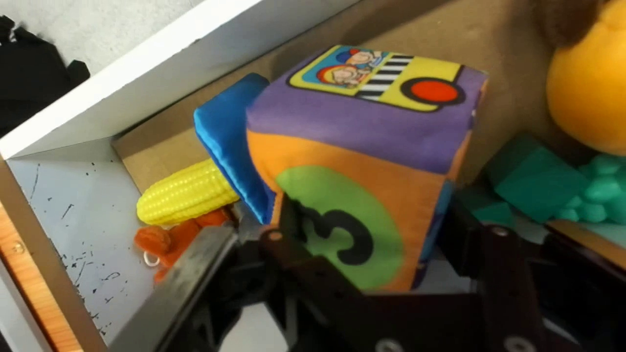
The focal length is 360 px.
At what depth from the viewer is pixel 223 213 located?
24.5 centimetres

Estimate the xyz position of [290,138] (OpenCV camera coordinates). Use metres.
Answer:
(-0.008, -0.014, 0.130)

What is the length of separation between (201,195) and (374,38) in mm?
136

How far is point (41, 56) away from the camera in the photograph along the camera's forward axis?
87.2cm

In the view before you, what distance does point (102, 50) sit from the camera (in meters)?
0.849

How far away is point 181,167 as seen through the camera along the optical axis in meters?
0.256

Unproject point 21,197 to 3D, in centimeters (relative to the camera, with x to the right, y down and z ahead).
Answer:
(-16.5, 1.2, 20.4)

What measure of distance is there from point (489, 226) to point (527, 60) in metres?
0.102

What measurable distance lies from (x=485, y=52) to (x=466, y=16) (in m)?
0.020

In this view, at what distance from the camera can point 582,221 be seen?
0.184 meters

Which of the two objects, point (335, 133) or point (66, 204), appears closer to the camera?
point (335, 133)

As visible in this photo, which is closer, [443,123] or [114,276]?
[443,123]

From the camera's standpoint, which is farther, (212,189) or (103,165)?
(103,165)

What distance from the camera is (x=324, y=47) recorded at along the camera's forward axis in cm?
20.3

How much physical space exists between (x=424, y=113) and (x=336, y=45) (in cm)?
7.9

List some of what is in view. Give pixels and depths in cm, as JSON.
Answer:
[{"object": "yellow-orange ball", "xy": [592, 83], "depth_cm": 13.3}, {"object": "orange toy", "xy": [181, 239], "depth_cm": 23.6}, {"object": "corn toy", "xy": [189, 193], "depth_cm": 22.4}]

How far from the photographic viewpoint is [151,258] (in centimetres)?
25.3

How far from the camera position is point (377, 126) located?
12.1cm
